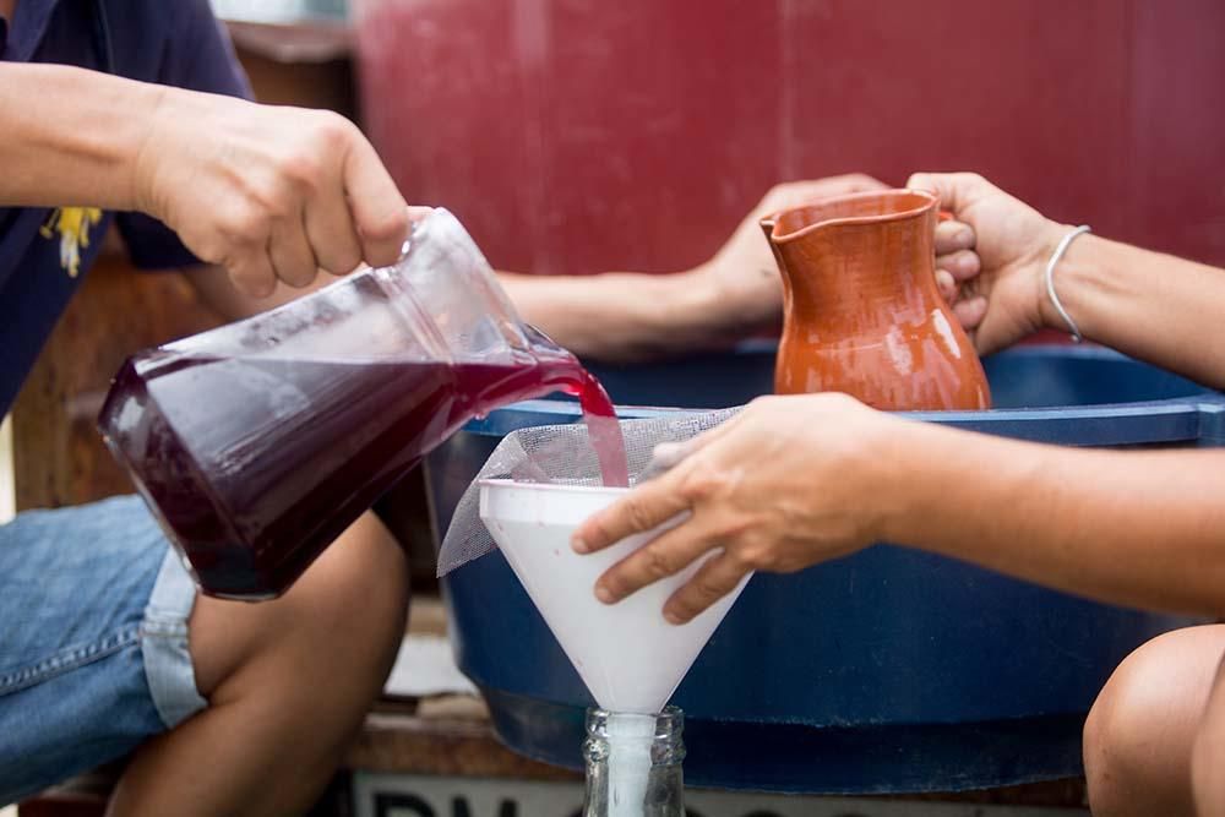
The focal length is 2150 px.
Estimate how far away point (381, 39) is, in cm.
186.8
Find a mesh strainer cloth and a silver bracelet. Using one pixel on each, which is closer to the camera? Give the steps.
Mesh strainer cloth: at (559, 467), depth ≈ 116.2 cm
Silver bracelet: at (1051, 281), depth ≈ 134.5 cm
Depths: 116.2 < 134.5
Closer to the camera: mesh strainer cloth
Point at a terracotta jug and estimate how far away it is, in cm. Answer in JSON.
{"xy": [871, 305], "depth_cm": 125.9}
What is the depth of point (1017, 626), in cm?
119.9
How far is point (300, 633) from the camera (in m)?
1.337
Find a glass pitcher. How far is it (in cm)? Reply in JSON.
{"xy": [319, 408], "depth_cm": 105.4}
